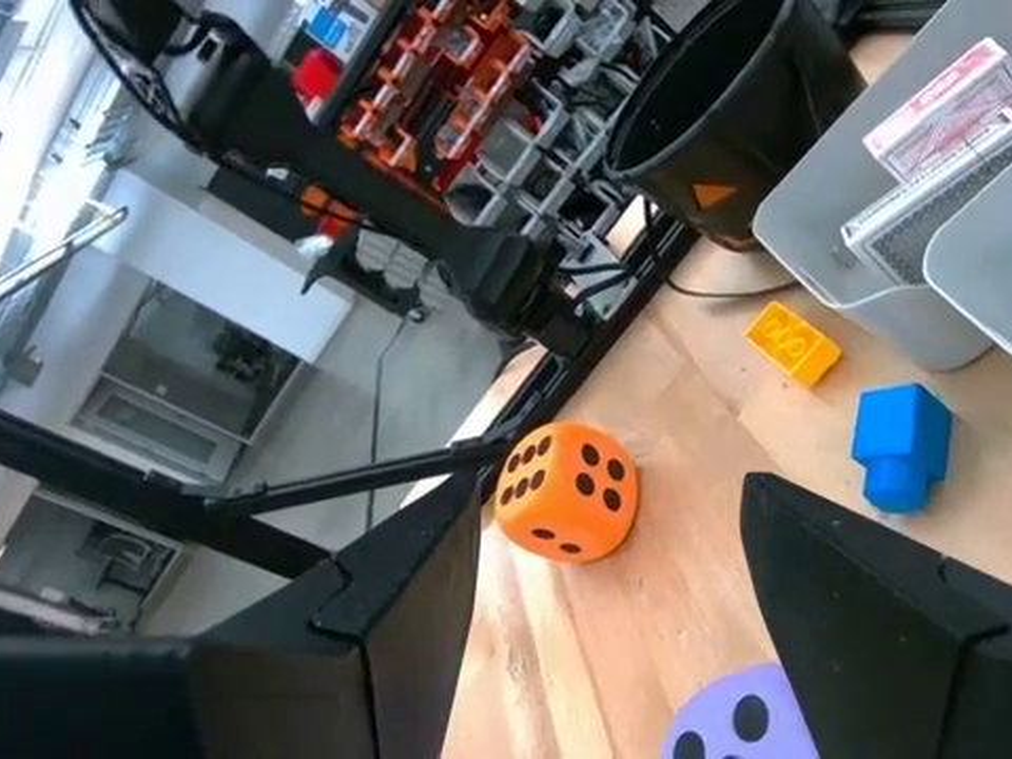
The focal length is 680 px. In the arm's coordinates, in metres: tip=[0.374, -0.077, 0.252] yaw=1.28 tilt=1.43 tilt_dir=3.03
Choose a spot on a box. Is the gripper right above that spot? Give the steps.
Box: at (977, 87)
Spot straight below the gripper: right of the picture
Gap right in the picture: about 0.133 m (measured in the arm's xy plane; from this camera angle, the point appears left of the landing spot)
Gap up in the picture: about 0.256 m
Picture right, in the arm's axes = (cos(yaw), sin(yaw)) = (cos(1.28), sin(1.28)) = (0.287, 0.958)
Picture up, in the arm's axes = (-sin(yaw), cos(yaw)) = (-0.958, 0.287)
Move = gap right * picture right + gap up * picture up = 0.133 * (0.287, 0.958) + 0.256 * (-0.958, 0.287) = (-0.207, 0.201) m
Target = tip + move = (0.374, -0.077) + (-0.207, 0.201) = (0.167, 0.124) m
Length of the move = sqrt((-0.207)^2 + 0.201^2) = 0.289 m
Lined up (within 0.02 m)? 0.289 >= 0.02, so no
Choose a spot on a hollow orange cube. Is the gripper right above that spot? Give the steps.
Hollow orange cube: at (566, 496)
Spot straight below the gripper: right of the picture
Gap right in the picture: about -0.190 m
Gap up in the picture: about 0.267 m
Picture right, in the arm's axes = (cos(yaw), sin(yaw)) = (cos(1.28), sin(1.28)) = (0.287, 0.958)
Picture up, in the arm's axes = (-sin(yaw), cos(yaw)) = (-0.958, 0.287)
Move = gap right * picture right + gap up * picture up = -0.190 * (0.287, 0.958) + 0.267 * (-0.958, 0.287) = (-0.310, -0.105) m
Target = tip + move = (0.374, -0.077) + (-0.310, -0.105) = (0.064, -0.182) m
Length of the move = sqrt((-0.310)^2 + (-0.105)^2) = 0.327 m
Lined up (within 0.02 m)? 0.327 >= 0.02, so no
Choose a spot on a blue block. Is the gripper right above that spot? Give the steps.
Blue block: at (903, 424)
Spot straight below the gripper: right of the picture
Gap right in the picture: about 0.008 m (measured in the arm's xy plane; from this camera angle, the point appears left of the landing spot)
Gap up in the picture: about 0.175 m
Picture right, in the arm's axes = (cos(yaw), sin(yaw)) = (cos(1.28), sin(1.28)) = (0.287, 0.958)
Picture up, in the arm's axes = (-sin(yaw), cos(yaw)) = (-0.958, 0.287)
Move = gap right * picture right + gap up * picture up = 0.008 * (0.287, 0.958) + 0.175 * (-0.958, 0.287) = (-0.165, 0.058) m
Target = tip + move = (0.374, -0.077) + (-0.165, 0.058) = (0.209, -0.019) m
Length of the move = sqrt((-0.165)^2 + 0.058^2) = 0.175 m
Lined up (within 0.02 m)? 0.175 >= 0.02, so no
